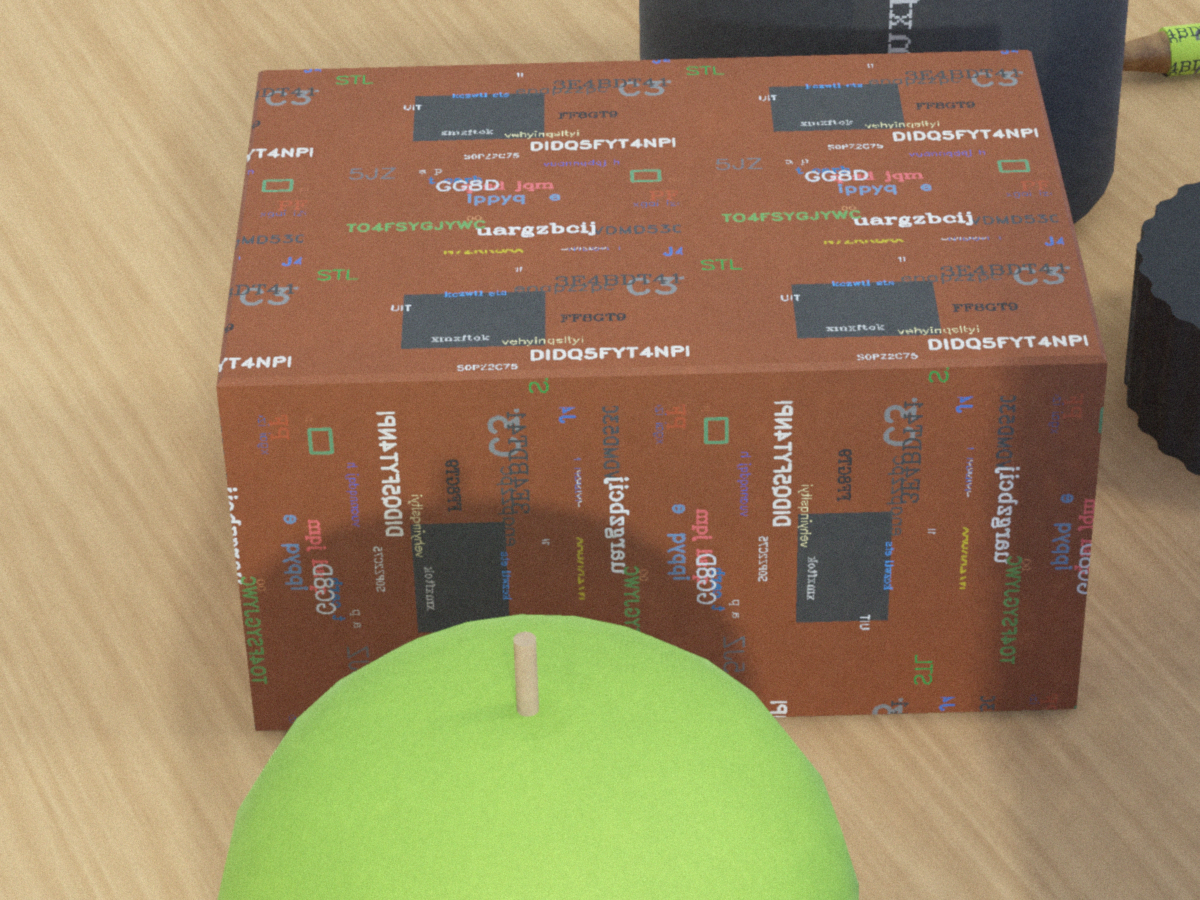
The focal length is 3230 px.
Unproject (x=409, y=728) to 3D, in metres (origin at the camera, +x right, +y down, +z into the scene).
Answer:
(-0.021, 0.031, 0.360)

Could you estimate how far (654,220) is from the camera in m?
0.45

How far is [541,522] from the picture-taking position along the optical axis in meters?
0.44

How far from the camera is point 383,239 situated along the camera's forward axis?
1.478 ft

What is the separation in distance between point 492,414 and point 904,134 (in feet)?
0.27

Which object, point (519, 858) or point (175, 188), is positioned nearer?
point (519, 858)

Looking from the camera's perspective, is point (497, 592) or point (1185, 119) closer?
point (497, 592)

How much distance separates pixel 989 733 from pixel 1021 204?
2.95 inches

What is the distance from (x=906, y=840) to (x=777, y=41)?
0.14m

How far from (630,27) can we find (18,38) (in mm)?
118

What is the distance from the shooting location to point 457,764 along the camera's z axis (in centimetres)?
35.4

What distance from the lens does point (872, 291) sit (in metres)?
0.44

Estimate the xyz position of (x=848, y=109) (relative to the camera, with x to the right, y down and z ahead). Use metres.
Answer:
(0.037, -0.050, 0.476)

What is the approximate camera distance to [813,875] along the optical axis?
1.186 feet

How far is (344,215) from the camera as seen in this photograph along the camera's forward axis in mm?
456

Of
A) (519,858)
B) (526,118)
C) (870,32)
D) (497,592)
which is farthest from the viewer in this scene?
(870,32)

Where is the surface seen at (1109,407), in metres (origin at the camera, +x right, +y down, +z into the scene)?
(0.082, -0.007, 0.520)

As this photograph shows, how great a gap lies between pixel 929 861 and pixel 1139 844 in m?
0.03

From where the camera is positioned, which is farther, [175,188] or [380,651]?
[175,188]

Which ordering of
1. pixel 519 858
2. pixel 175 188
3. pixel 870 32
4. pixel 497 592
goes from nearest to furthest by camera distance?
pixel 519 858 < pixel 497 592 < pixel 870 32 < pixel 175 188

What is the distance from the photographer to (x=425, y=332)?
432mm

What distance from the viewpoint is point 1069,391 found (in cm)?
42.7
